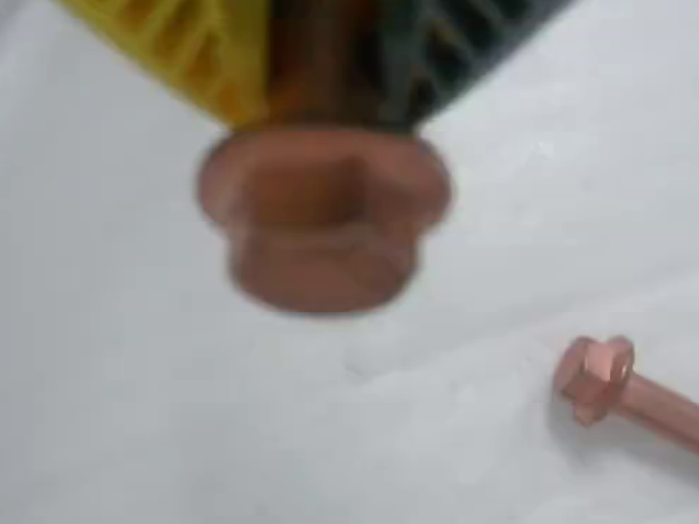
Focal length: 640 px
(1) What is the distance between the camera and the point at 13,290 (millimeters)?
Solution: Measured from the camera, the point at 13,290 is 299 mm away.
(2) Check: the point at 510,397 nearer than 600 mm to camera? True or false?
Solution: True
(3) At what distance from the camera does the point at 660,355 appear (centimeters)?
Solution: The point at 660,355 appears at a camera distance of 26.4 cm.
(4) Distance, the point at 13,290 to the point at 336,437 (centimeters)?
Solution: The vector from the point at 13,290 to the point at 336,437 has a length of 16.5 cm.
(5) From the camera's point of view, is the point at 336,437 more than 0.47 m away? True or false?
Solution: False
